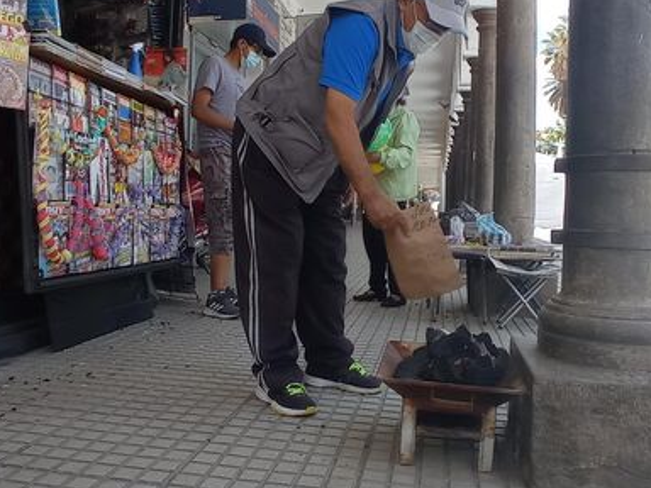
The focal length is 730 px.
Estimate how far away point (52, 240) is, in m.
3.66
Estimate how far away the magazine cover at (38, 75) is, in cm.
360.0
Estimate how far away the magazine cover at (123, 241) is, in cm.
430.7
